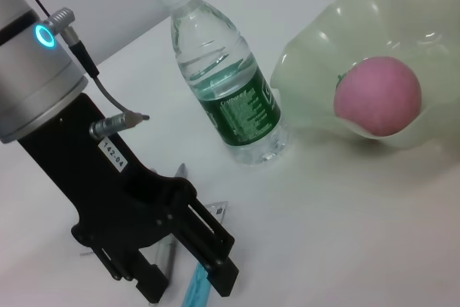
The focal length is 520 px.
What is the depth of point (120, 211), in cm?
31.4
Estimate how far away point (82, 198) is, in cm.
31.3
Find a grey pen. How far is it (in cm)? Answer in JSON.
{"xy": [166, 259], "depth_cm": 41.2}
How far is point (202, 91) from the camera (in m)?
0.42
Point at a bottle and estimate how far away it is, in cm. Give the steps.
Position in the image: (222, 75)
Opposite edges: (188, 83), (250, 51)
Apparent size = √((250 - 188)² + (83 - 51)²) = 70 px
Real size ≈ 5.7 cm
Depth = focal length · real size / apparent size = 520 · 5.7 / 70 = 42.3 cm
